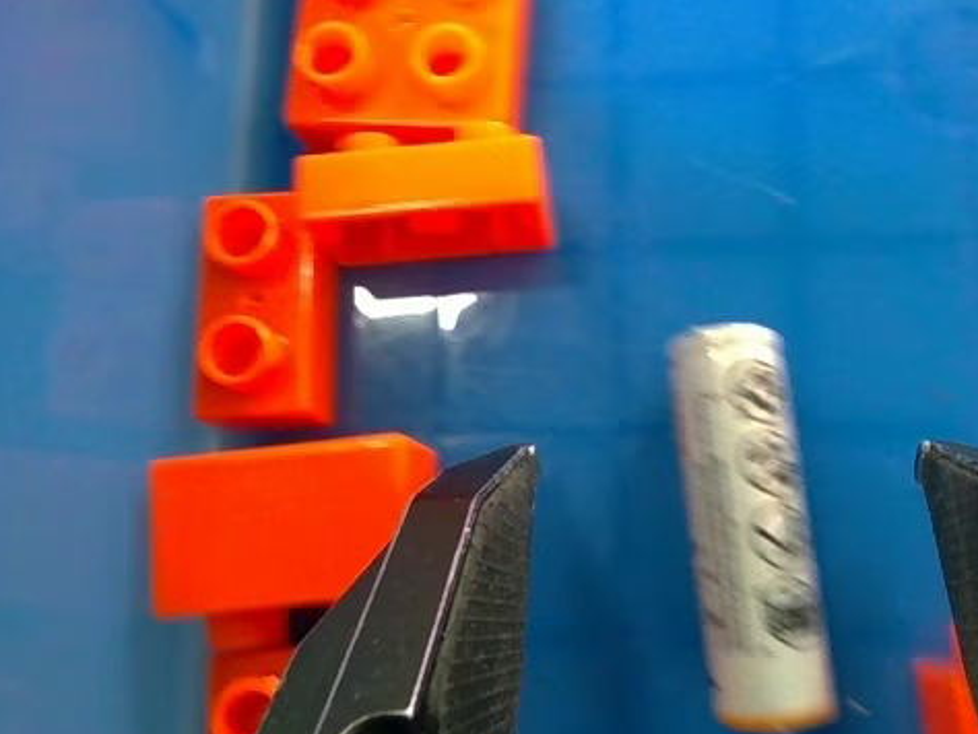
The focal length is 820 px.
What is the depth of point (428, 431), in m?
0.127
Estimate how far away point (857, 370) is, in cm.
12.7
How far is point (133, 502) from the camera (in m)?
0.122
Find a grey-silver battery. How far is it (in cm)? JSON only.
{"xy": [754, 526], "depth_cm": 10.6}
